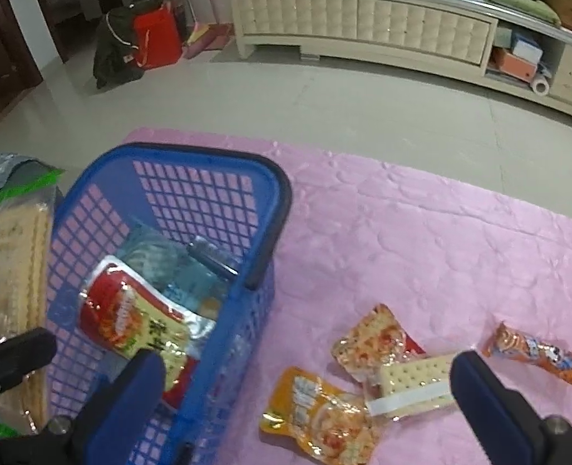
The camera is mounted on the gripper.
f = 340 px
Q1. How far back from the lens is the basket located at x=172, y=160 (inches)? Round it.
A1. 9

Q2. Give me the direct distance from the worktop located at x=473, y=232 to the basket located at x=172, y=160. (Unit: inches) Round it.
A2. 11

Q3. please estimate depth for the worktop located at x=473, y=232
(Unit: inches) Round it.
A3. 12

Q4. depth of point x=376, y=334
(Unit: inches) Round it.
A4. 9

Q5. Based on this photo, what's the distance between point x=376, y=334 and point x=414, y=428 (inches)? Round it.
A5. 3

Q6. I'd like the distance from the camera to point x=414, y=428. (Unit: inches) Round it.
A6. 8

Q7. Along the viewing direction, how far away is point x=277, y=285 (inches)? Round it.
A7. 11

